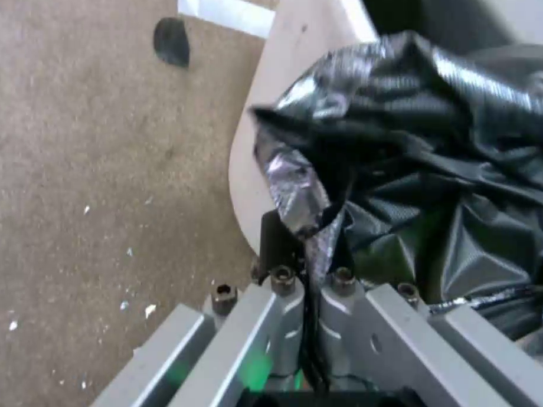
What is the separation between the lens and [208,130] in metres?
0.385

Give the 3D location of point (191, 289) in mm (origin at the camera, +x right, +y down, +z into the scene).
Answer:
(-91, 73, 329)

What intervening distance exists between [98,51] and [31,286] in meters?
0.214

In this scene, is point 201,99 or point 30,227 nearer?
point 30,227

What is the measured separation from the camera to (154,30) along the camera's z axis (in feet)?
1.267

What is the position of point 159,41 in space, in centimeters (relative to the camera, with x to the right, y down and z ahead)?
(-15.0, -16.3, 38.5)

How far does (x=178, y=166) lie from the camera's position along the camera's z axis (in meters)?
0.356

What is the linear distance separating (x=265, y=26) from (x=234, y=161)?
221 millimetres

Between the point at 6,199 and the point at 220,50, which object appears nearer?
the point at 6,199

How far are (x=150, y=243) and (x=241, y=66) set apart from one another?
0.238 metres

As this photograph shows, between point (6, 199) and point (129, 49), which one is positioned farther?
point (129, 49)

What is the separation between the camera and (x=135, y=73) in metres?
0.361

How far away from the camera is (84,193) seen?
0.998 ft

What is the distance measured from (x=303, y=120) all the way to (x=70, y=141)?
29.8 centimetres

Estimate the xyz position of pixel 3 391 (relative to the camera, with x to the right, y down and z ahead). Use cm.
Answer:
(-23.0, 12.1, 24.3)

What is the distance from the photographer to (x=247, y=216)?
0.327 m

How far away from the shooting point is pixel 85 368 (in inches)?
10.64

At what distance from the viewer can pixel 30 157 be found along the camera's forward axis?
291 millimetres

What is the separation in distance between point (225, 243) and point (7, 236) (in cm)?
21.3

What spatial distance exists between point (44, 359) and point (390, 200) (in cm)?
31.0

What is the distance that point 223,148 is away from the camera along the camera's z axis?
15.26 inches
